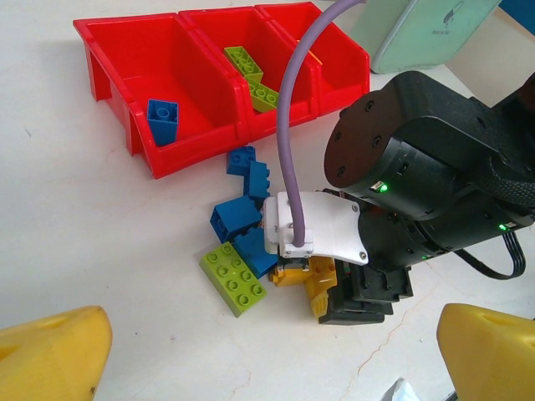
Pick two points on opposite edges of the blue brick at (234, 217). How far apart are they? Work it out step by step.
Actual span ≈ 3.5 cm
Endpoints: (227, 202), (243, 233)
Span in pixels = √((243 - 227)² + (233 - 202)²) = 35 px
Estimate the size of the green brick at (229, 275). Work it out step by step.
Actual span ≈ 6.0 cm
Endpoints: (212, 251), (252, 305)
Span in pixels = √((252 - 212)² + (305 - 251)²) = 67 px
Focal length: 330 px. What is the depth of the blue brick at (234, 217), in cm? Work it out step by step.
Distance = focal length · actual span / span in pixels = 330 · 3.5 / 35 = 33.0 cm
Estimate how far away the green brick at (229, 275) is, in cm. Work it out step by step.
Distance = focal length · actual span / span in pixels = 330 · 6.0 / 67 = 29.6 cm
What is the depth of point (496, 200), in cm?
17.8
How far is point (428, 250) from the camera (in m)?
0.223
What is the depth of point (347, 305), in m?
0.256
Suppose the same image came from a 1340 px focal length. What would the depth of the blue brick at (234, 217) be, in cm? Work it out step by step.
Distance = focal length · actual span / span in pixels = 1340 · 3.5 / 35 = 134.0 cm
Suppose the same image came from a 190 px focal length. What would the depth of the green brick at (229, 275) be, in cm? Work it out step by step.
Distance = focal length · actual span / span in pixels = 190 · 6.0 / 67 = 17.0 cm
